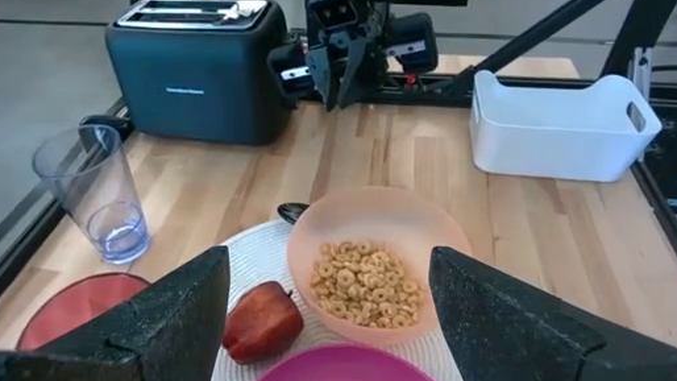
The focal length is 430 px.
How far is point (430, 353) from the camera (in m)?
0.392
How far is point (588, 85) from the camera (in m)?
0.613
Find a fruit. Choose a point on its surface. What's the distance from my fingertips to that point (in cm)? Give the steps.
Where the fingertips would meet: pixel (331, 264), depth ≈ 11.0 cm
Fruit: pixel (264, 328), depth ≈ 36.5 cm
Forward = object depth - fingertip depth = 36.5 - 11.0 = 25.5 cm
Right of the fingertips ≈ -3.4 cm
Down from the fingertips ≈ 10.0 cm
Distance = sqrt(forward^2 + right^2 + down^2) = sqrt(25.5^2 + (-3.4)^2 + 10.0^2) = 27.6 cm
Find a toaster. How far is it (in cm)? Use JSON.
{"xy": [190, 45], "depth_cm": 54.0}
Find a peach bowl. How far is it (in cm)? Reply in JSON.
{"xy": [386, 216], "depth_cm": 48.4}
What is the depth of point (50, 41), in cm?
322.8
